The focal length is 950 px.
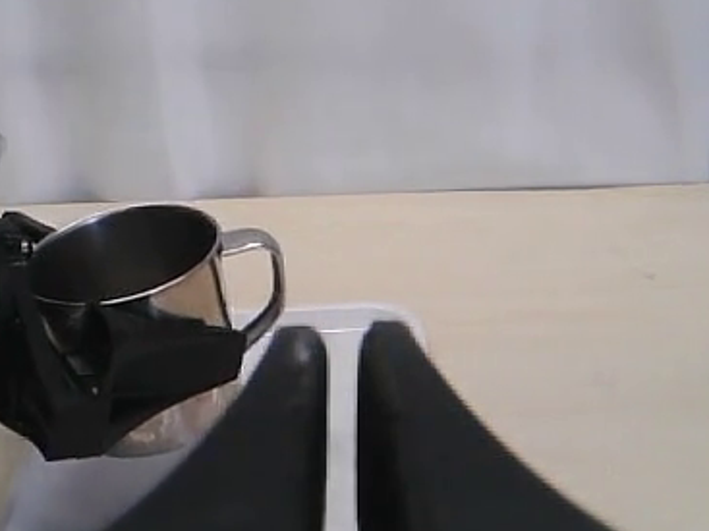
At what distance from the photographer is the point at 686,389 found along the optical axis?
51.9cm

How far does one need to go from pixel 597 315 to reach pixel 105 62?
0.382 meters

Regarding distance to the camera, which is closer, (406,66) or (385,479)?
(385,479)

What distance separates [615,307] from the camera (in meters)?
0.592

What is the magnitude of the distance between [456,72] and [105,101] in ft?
0.857

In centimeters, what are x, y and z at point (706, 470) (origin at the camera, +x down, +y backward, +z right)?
(9.3, -46.4, 16.2)

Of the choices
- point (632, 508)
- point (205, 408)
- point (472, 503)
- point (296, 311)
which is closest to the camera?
point (472, 503)

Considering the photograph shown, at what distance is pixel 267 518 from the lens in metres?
0.073

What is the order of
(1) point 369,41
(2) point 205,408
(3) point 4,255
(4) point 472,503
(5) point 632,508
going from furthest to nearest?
1. (1) point 369,41
2. (5) point 632,508
3. (2) point 205,408
4. (3) point 4,255
5. (4) point 472,503

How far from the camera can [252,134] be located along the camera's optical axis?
2.338ft

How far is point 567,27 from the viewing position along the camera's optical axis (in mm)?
678

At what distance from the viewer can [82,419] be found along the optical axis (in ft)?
1.100

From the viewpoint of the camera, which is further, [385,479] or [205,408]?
[205,408]

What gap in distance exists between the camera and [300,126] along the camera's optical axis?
0.711 metres

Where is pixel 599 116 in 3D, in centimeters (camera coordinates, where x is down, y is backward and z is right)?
(-11.2, -71.9, 18.4)

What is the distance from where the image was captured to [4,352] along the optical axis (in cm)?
34.4

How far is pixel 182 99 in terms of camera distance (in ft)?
2.278

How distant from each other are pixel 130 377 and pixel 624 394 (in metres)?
0.281

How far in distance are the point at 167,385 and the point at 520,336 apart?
0.867 ft

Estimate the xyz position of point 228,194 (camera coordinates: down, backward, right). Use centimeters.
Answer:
(-5.6, -74.2, -9.9)

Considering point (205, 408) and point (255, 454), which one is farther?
point (205, 408)

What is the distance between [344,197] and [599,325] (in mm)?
240

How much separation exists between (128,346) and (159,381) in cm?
2.5
